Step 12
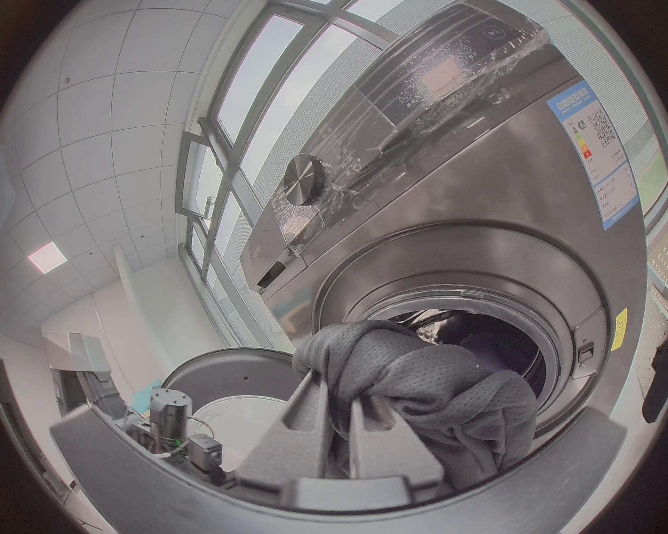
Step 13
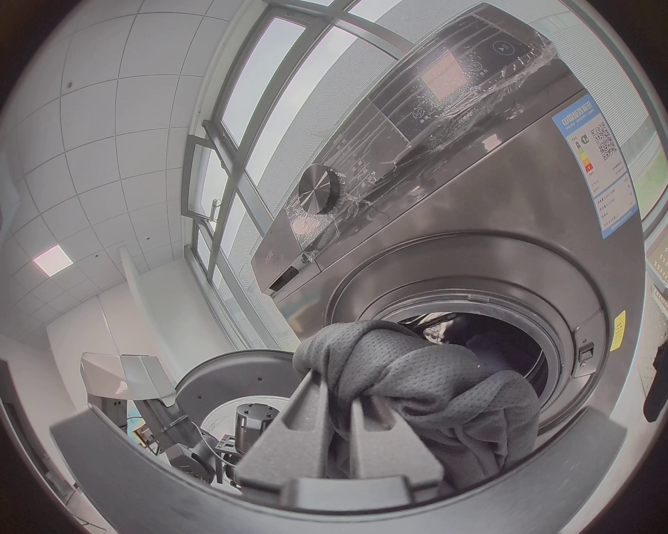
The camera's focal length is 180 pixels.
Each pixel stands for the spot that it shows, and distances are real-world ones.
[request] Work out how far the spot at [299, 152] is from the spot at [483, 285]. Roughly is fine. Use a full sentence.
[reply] Going straight from the spot at [299, 152] to the spot at [483, 285] covers 53 inches.
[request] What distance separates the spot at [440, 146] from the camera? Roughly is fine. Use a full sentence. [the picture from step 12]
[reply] Measured from the camera, the spot at [440, 146] is 4 inches away.
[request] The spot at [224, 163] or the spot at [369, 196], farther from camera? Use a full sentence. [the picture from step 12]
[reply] Of the spot at [224, 163] and the spot at [369, 196], the more distant from the viewpoint is the spot at [224, 163].
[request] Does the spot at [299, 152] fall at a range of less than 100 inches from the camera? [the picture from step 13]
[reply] Yes
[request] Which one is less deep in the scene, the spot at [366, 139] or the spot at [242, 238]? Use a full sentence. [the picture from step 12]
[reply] Comparing the spot at [366, 139] with the spot at [242, 238], the nearer to the camera is the spot at [366, 139].
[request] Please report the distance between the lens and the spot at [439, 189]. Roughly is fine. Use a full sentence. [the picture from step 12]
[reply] In camera coordinates, the spot at [439, 189] has a depth of 5 inches.
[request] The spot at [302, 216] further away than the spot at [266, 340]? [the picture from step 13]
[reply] No
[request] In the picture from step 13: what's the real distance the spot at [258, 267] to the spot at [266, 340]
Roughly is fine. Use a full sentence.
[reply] From the spot at [258, 267] to the spot at [266, 340] it is 97 inches.
